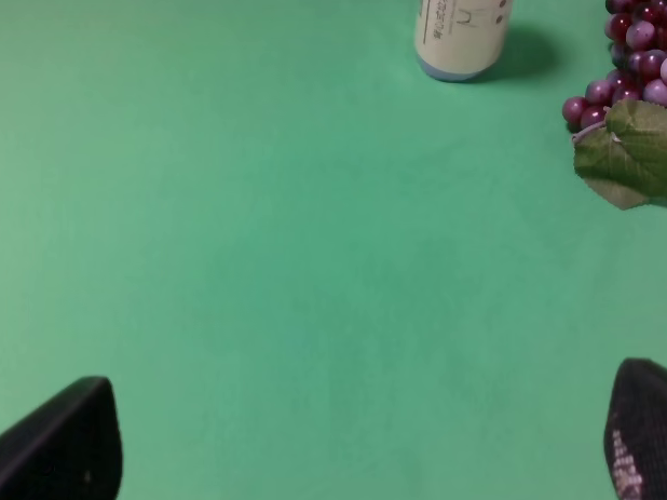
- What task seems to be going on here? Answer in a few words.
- Possibly reaching for a tabletop object
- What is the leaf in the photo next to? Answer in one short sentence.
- The leaf is next to the bunch of purple grapes.
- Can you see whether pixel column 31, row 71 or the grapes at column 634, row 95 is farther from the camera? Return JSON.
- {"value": "pixel column 31, row 71"}
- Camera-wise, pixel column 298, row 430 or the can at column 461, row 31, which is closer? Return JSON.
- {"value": "pixel column 298, row 430"}
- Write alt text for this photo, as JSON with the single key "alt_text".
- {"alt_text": "A green surface seen between two dark gripper fingers, with a pale cylindrical container and a bunch of purple grapes at the far side."}
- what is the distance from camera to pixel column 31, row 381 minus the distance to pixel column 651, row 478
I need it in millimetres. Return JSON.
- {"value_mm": 251}
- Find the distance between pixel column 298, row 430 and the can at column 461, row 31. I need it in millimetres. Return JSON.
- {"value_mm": 263}
